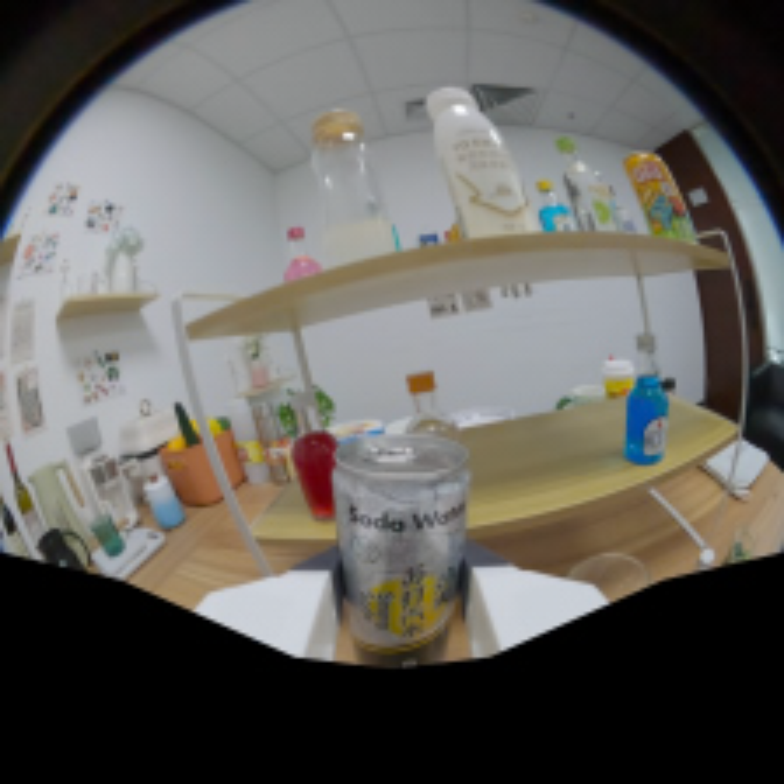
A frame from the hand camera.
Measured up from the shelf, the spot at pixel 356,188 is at 22.5 centimetres.
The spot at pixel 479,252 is 16.1 centimetres above the shelf.
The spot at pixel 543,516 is 0.0 centimetres above the shelf.
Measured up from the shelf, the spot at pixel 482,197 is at 20.0 centimetres.
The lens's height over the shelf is 12.6 centimetres.
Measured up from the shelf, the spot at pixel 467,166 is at 22.5 centimetres.
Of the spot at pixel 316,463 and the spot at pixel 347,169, the spot at pixel 347,169 is higher.
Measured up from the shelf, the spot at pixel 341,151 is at 26.1 centimetres.
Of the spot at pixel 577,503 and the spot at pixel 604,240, the spot at pixel 577,503 is lower.
